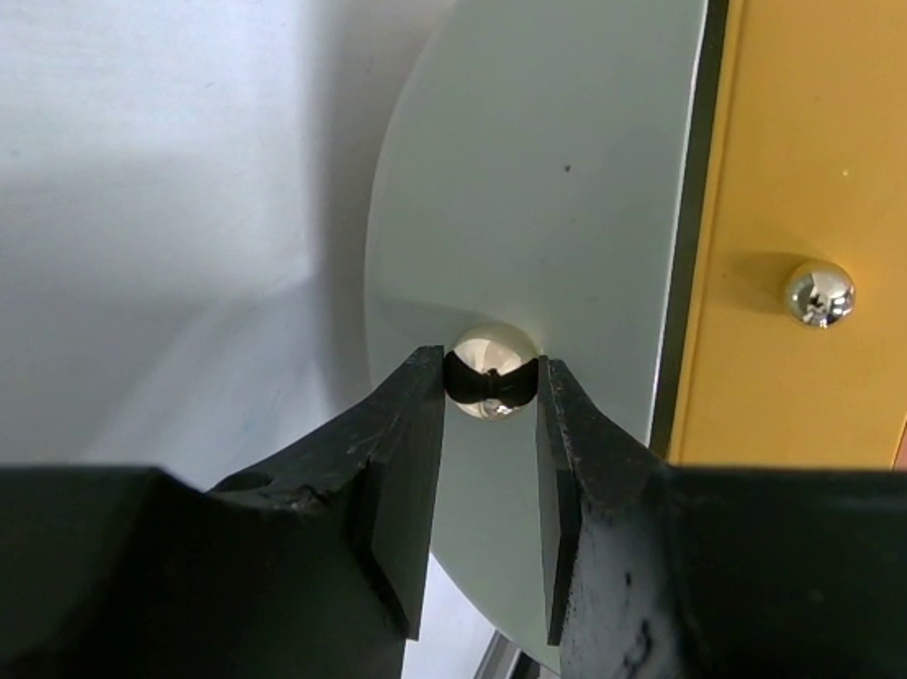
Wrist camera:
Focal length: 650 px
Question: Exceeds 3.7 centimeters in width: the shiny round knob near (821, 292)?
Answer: no

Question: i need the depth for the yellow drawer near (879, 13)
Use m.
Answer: Looks like 0.19 meters.

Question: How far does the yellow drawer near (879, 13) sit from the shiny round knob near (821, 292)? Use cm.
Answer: Best guess: 9 centimeters.

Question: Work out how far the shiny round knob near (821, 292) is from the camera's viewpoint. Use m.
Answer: Roughly 0.21 meters.

